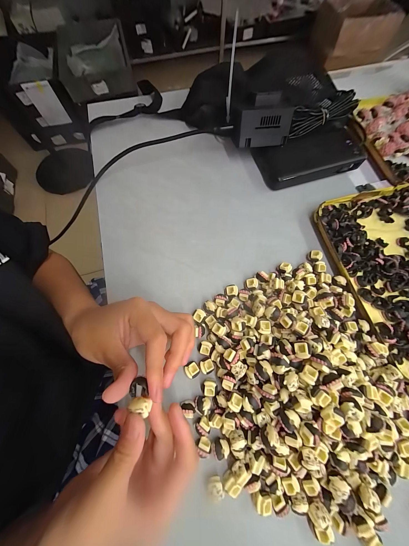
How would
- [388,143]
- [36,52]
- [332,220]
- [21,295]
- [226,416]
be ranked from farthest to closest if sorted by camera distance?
[36,52]
[388,143]
[332,220]
[21,295]
[226,416]

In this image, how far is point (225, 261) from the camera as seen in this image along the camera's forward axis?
263 mm

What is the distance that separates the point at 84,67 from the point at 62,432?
5.858ft

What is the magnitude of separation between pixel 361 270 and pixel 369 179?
0.185 metres

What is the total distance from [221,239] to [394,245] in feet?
0.804

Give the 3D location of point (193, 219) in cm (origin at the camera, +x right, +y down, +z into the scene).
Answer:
(-1.7, -8.0, 28.5)

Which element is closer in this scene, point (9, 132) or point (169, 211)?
point (169, 211)

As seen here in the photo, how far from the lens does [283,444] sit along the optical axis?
17.1 centimetres

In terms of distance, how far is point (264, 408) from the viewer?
184 millimetres

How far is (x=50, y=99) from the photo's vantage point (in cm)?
111.2

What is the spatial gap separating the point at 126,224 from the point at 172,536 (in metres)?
0.476

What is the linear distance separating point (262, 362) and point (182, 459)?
99mm

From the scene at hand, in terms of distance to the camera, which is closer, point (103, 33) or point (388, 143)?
point (388, 143)

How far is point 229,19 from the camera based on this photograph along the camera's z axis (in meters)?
1.496

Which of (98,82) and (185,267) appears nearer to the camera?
(185,267)

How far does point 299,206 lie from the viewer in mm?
295

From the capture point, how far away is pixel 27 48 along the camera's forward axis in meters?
1.251

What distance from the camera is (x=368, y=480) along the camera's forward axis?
0.580 feet

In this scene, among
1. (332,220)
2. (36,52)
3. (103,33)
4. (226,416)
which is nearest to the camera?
(226,416)

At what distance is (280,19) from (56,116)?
83.25 inches

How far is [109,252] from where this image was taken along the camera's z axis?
0.264 meters

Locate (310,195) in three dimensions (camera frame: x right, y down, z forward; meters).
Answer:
(0.169, -0.124, 0.303)

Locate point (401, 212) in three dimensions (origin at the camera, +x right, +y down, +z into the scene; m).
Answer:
(0.290, -0.089, 0.280)
